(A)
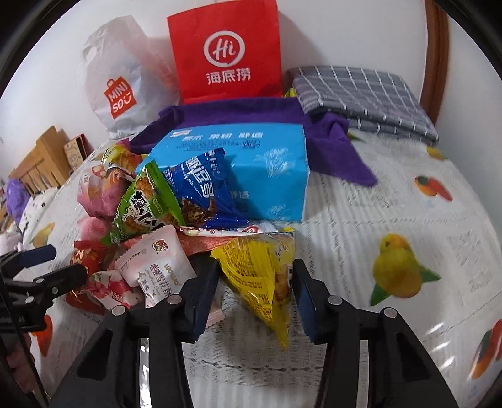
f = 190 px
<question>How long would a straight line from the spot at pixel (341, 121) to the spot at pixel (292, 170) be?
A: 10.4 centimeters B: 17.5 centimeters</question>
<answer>B</answer>
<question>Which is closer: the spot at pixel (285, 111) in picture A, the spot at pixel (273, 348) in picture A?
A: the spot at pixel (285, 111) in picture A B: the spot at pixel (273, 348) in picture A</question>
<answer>B</answer>
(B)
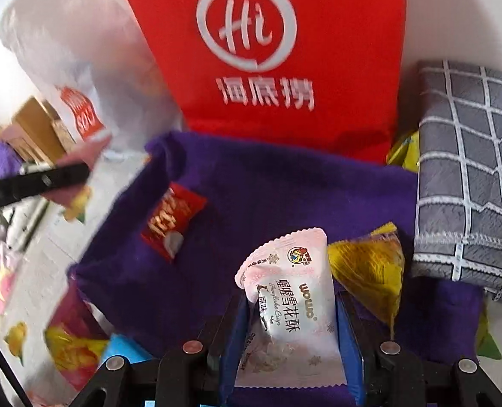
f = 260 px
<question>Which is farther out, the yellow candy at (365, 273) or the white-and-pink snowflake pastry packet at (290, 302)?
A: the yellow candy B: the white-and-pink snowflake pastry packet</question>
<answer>A</answer>
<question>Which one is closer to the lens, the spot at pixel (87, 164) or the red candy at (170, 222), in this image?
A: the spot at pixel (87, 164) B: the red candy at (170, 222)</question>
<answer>A</answer>
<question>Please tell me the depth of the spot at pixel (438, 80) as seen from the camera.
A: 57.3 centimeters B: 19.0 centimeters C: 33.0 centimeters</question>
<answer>B</answer>
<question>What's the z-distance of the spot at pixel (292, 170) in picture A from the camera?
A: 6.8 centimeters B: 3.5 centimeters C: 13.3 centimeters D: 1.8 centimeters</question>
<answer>C</answer>
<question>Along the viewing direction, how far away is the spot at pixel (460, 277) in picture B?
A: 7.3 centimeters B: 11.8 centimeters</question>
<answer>B</answer>
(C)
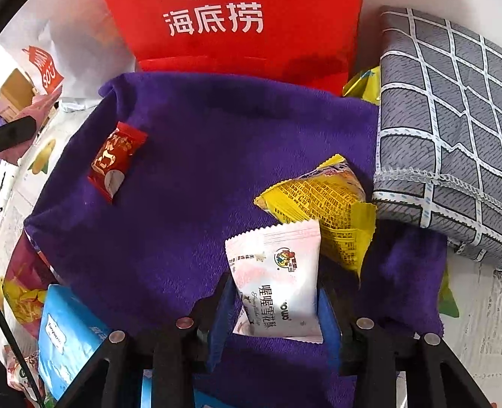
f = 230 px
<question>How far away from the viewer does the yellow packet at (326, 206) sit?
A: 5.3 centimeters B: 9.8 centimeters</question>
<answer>B</answer>
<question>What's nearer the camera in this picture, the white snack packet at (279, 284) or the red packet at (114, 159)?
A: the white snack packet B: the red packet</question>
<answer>A</answer>
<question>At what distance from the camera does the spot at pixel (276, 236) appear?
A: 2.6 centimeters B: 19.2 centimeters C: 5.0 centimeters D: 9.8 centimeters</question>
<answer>D</answer>
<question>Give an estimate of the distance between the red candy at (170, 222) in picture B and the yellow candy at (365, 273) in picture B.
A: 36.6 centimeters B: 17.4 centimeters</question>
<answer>B</answer>
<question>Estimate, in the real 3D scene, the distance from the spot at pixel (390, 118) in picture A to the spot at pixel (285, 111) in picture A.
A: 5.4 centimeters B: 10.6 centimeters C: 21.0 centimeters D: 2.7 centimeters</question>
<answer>C</answer>
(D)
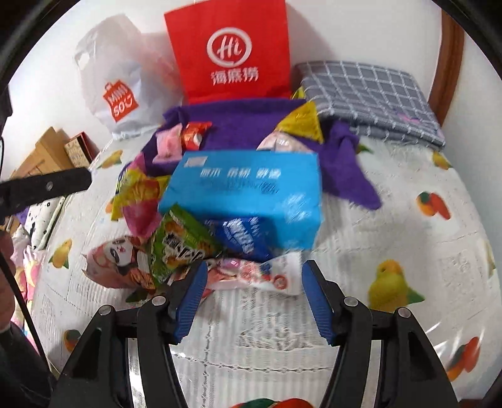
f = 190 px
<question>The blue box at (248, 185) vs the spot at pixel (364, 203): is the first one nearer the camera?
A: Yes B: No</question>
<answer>A</answer>
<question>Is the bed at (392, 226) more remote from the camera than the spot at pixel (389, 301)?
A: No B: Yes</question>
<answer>B</answer>
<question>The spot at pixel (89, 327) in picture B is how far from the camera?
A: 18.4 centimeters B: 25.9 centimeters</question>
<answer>A</answer>
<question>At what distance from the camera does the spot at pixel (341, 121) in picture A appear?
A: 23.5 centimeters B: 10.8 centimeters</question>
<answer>A</answer>
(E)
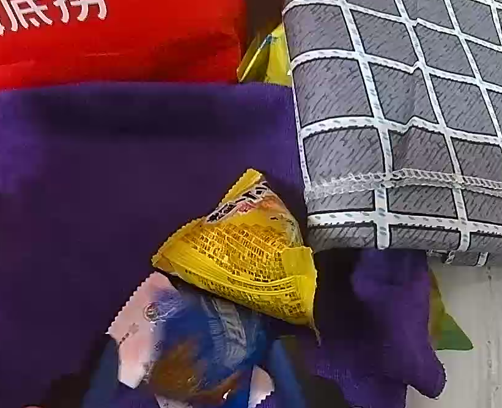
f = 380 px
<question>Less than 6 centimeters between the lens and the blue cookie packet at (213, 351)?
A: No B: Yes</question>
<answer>A</answer>
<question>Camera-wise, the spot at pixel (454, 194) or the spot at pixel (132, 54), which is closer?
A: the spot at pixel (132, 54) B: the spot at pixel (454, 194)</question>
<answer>B</answer>
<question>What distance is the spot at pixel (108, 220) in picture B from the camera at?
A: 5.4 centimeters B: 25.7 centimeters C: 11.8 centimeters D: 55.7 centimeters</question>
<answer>B</answer>
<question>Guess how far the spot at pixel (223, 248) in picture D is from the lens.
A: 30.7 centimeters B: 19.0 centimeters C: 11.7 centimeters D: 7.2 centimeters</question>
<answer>B</answer>
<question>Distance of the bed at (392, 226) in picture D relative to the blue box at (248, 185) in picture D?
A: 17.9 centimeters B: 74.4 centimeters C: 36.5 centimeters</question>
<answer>A</answer>
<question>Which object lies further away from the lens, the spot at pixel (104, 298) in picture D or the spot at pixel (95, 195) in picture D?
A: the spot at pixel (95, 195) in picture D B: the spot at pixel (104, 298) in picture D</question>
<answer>A</answer>
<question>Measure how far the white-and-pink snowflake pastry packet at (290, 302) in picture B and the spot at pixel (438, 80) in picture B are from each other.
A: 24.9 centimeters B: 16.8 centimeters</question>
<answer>A</answer>
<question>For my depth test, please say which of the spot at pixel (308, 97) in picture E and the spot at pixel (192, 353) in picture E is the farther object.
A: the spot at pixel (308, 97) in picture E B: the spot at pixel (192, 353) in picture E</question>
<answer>A</answer>
